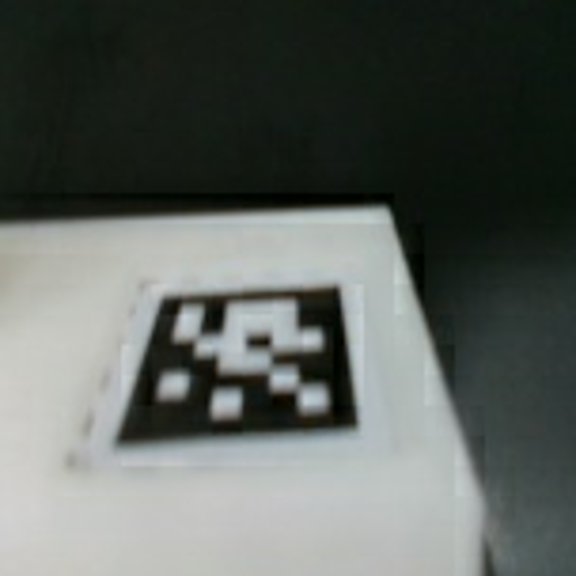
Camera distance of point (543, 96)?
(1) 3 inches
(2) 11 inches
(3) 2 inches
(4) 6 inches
(1)
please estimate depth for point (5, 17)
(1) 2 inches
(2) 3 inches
(2)
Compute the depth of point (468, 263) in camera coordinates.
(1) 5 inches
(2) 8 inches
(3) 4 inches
(3)
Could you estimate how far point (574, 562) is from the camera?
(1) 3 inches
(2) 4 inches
(2)
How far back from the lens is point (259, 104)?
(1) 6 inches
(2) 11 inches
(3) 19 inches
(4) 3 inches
(4)
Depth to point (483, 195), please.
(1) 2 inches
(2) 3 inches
(2)
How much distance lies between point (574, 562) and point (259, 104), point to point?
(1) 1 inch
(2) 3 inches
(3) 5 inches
(2)
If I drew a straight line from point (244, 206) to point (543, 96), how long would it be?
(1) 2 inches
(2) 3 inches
(1)
